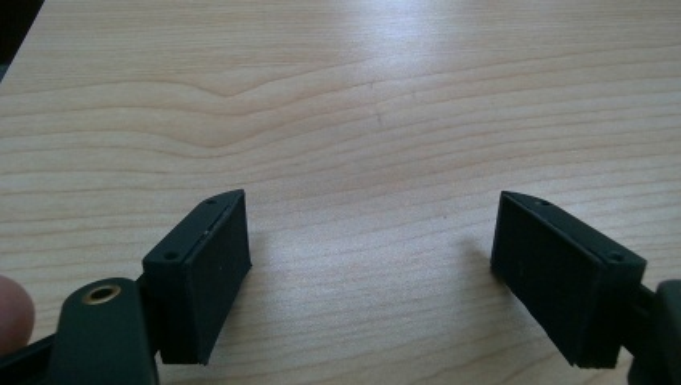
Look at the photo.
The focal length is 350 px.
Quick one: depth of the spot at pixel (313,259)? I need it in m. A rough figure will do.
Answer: Maybe 0.11 m.
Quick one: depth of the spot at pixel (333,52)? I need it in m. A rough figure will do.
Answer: Maybe 0.15 m.
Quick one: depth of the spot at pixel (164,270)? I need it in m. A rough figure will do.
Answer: Maybe 0.06 m.
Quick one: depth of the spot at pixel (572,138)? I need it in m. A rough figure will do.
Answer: Maybe 0.13 m.
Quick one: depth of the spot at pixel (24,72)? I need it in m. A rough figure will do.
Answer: Maybe 0.14 m.
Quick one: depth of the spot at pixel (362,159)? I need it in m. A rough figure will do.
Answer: Maybe 0.12 m.
